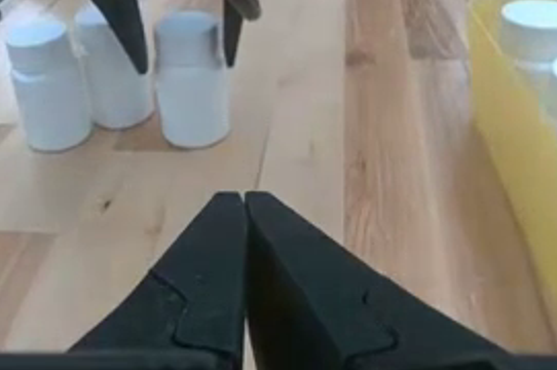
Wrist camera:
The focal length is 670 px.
How long is the bottle in reality?
Answer:
Estimated 7.7 centimetres.
Could you estimate how far the bottle is from the camera?
Answer:
36.4 centimetres.
teleop here, will the bottle fit between the pads at 8 centimetres open?
Answer:
Yes.
